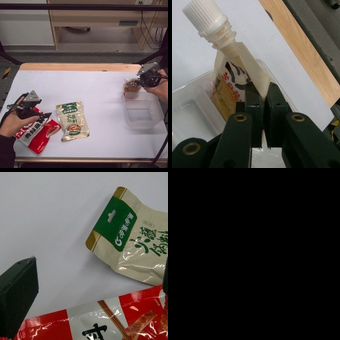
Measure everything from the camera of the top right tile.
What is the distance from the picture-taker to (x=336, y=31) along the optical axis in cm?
147.2

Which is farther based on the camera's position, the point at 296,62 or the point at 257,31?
the point at 296,62

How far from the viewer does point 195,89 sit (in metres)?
0.21

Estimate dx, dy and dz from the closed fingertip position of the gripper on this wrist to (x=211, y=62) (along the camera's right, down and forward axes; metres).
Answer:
(-0.071, -0.041, 0.120)

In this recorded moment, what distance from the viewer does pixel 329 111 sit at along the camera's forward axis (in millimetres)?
314

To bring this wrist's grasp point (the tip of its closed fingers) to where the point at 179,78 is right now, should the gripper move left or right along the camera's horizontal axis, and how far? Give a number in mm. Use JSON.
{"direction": "left", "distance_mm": 109}

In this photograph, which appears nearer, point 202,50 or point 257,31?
point 202,50

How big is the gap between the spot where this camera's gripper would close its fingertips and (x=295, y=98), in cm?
18.7

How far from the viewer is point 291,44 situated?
0.34 metres

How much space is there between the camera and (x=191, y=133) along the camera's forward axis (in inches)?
7.68

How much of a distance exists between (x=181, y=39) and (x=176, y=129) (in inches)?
5.12

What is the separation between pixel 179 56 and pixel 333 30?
5.118 ft

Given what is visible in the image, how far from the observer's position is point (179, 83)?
205 mm

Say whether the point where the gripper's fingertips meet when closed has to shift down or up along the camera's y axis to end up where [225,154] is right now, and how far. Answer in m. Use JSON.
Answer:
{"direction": "down", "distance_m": 0.017}

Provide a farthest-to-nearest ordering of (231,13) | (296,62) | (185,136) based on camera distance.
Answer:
(296,62)
(231,13)
(185,136)

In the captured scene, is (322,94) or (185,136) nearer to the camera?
(185,136)

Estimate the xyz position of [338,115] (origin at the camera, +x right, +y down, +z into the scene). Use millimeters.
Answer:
(625, 235, 1186)

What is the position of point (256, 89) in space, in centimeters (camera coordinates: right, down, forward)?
(0.0, 0.4, 9.4)

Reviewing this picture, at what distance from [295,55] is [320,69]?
71 mm

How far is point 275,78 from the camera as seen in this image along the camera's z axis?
0.897ft

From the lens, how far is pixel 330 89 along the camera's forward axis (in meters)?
0.36

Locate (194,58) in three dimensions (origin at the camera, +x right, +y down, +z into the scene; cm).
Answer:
(-9.2, -3.9, 22.3)

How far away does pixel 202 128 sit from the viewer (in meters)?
0.20

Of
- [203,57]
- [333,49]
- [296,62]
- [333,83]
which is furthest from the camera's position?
[333,49]

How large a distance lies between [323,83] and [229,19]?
0.25 metres

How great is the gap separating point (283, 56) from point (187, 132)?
213 millimetres

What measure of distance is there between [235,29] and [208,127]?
17.2cm
